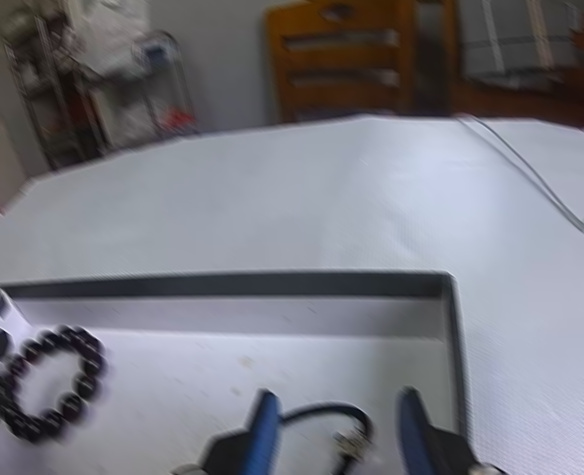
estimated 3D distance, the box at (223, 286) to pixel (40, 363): 150 millimeters
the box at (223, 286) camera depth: 189 millimeters
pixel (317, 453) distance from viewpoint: 142 millimeters
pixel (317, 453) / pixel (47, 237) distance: 377 millimeters
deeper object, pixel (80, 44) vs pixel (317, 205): pixel (80, 44)
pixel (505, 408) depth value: 141 millimeters
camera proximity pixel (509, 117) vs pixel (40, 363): pixel (40, 363)
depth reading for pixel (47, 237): 379 millimeters
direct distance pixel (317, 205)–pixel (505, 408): 200 millimeters
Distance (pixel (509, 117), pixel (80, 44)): 1174 millimeters
